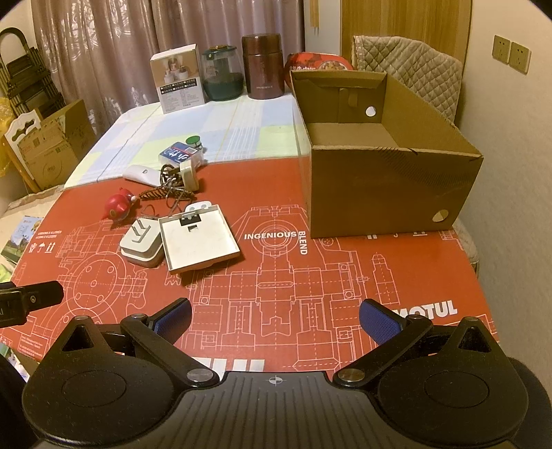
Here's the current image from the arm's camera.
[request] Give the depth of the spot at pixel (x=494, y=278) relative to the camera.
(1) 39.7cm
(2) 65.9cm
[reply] 2
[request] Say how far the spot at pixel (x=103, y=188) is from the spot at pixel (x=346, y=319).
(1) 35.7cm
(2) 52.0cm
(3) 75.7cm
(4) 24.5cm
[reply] 2
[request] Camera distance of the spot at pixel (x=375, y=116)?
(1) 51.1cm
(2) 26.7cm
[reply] 1
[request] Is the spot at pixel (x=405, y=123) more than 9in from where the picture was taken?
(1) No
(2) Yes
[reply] 2
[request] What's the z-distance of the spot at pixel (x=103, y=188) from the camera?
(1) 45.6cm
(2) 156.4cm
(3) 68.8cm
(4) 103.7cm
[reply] 1
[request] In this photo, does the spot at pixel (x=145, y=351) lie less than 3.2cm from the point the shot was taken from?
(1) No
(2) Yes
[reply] 1
